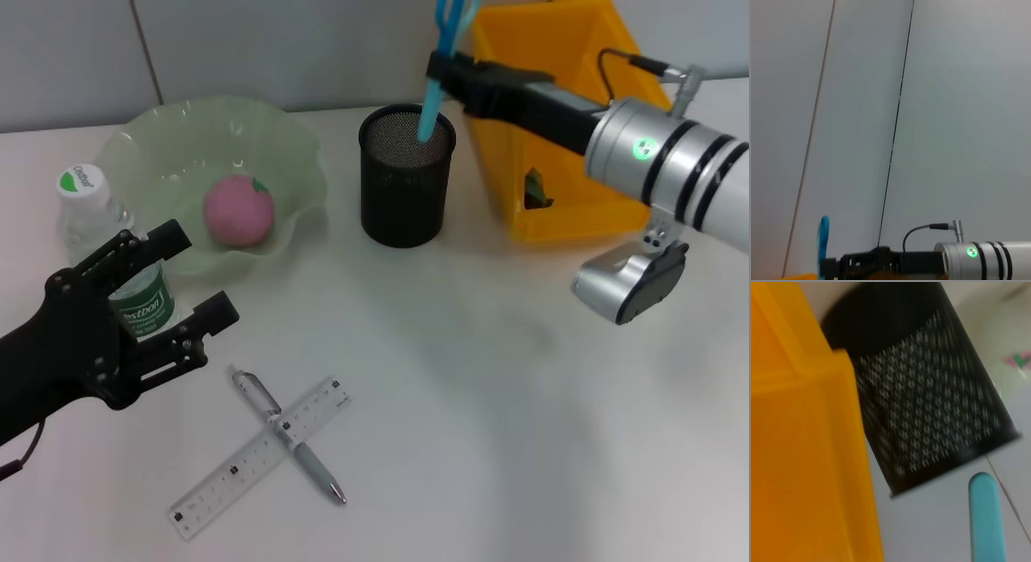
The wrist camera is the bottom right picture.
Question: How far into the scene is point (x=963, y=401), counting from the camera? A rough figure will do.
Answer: 17 cm

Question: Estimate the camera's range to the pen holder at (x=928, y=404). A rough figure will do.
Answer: 17 cm

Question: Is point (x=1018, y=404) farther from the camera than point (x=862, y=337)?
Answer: yes

